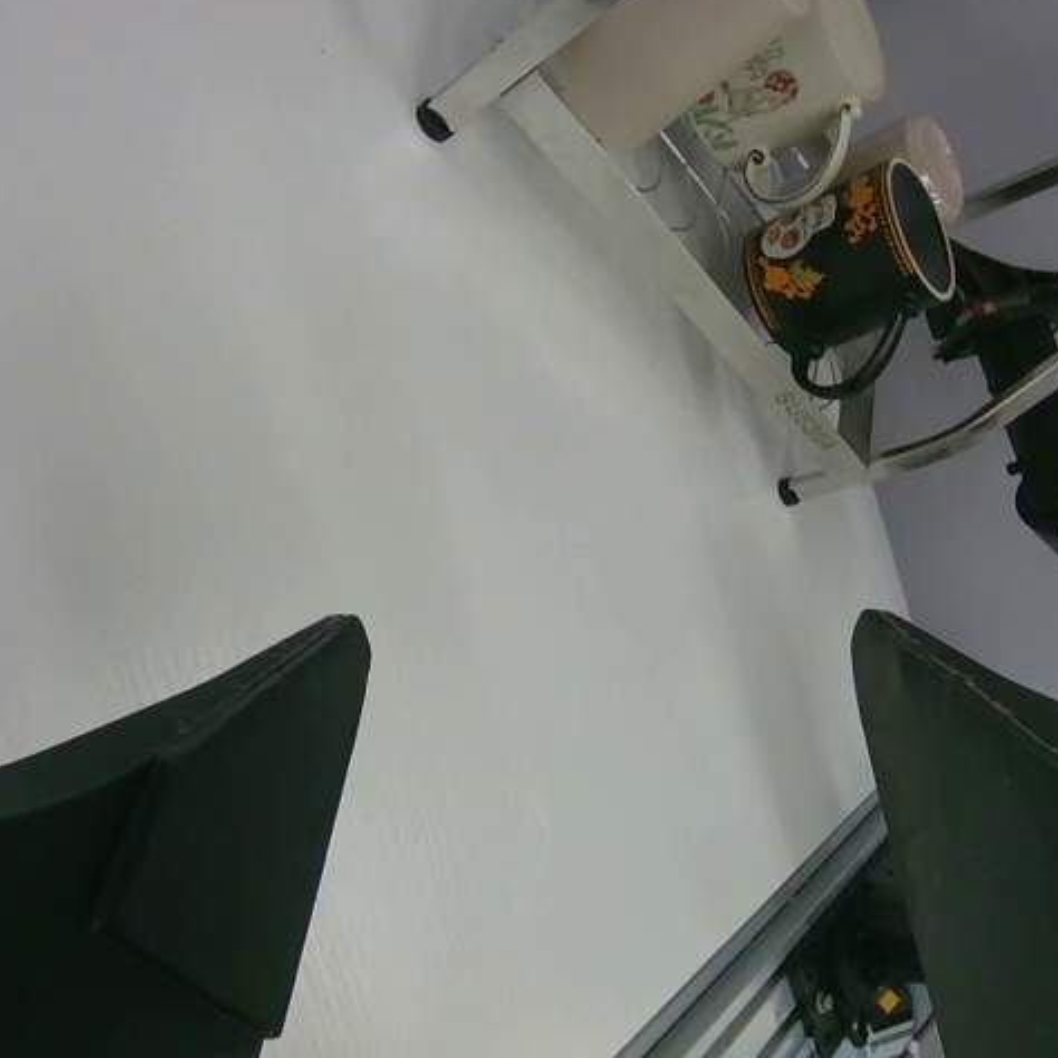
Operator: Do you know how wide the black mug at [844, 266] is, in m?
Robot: About 0.141 m
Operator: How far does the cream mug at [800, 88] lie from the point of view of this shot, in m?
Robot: About 0.569 m
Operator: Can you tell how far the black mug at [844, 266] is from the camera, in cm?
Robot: About 57.4 cm
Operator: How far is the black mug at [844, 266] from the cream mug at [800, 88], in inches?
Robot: About 4.7 in
